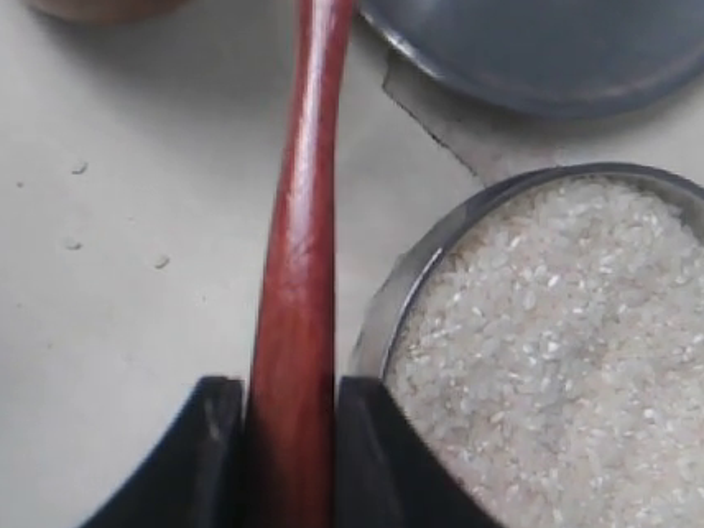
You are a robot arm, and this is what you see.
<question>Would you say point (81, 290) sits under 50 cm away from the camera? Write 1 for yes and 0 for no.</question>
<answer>1</answer>
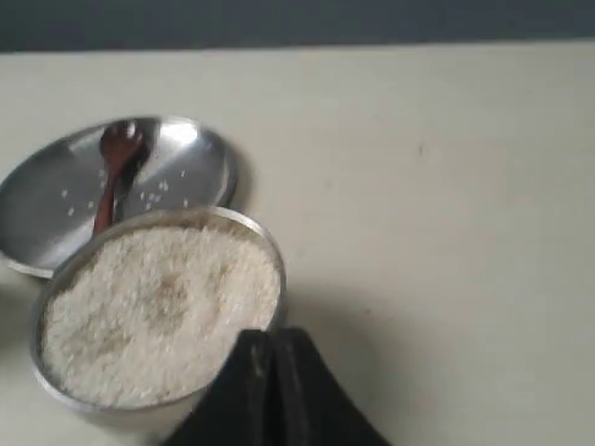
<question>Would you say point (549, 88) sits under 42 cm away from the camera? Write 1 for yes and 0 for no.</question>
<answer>0</answer>
